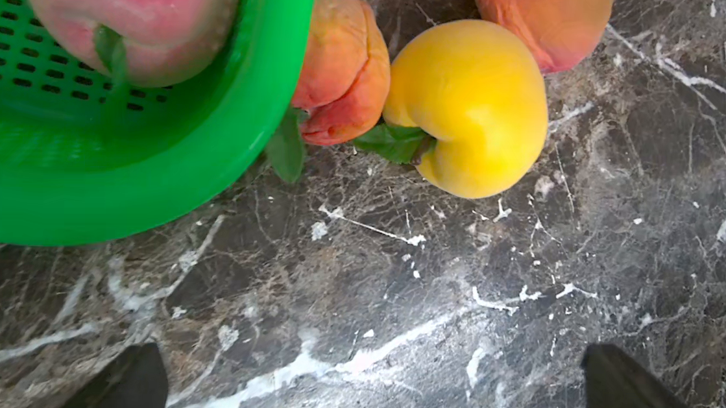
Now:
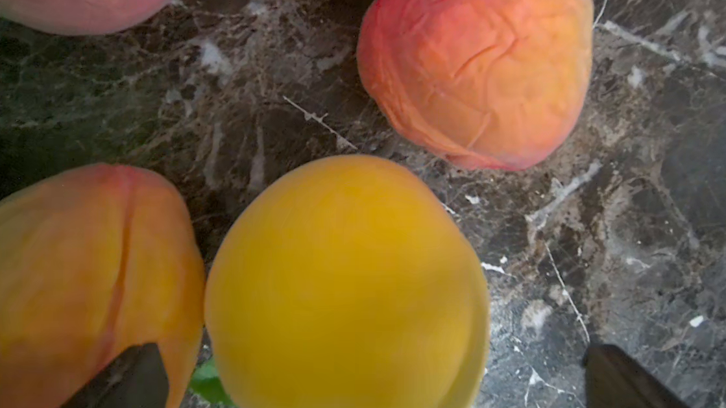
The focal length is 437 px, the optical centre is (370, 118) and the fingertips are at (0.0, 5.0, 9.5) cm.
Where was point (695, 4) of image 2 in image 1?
[656, 29]
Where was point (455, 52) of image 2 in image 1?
out of view
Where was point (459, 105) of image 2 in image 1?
[549, 5]
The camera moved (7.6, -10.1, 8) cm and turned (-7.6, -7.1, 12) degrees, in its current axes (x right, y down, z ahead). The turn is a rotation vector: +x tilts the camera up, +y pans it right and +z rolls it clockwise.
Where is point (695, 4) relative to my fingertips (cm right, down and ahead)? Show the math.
Same point in image 1: (656, 29)
Lens distortion: small
Without the rotation = (656, 29) rotated by (7.6, 7.1, -12) degrees = (721, -119)
Parallax in y = -119 - 4 = -123 px
Pixels from centre = -119 - 118 = -237 px
Depth = (focal length * move down - pixels from centre * move ahead) / parallax = (437 * (-10.1) - (-237) * 8) / (-123) = (-4413.7 - (-1896)) / (-123) = -2517.7 / (-123) = 20.5 cm
Right of the camera ~ 15.3 cm
Down from the camera ~ -5.0 cm
Offset = (right, down, depth) - fingertips = (15.3, -5.0, 20.5) - (0.0, 5.0, 9.5) = (15.3, -10.0, 11.0) cm
Is that point where the fingertips would close? no
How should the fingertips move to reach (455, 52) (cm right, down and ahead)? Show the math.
Same point in image 1: out of view, so can't triangulate
Depth by eye ~ 11.6 cm
Right of the camera ~ 2.2 cm
Down from the camera ~ -1.6 cm
Offset = (right, down, depth) - fingertips = (2.2, -1.6, 11.6) - (0.0, 5.0, 9.5) = (2.2, -6.6, 2.1) cm
Is that point where the fingertips would close? no
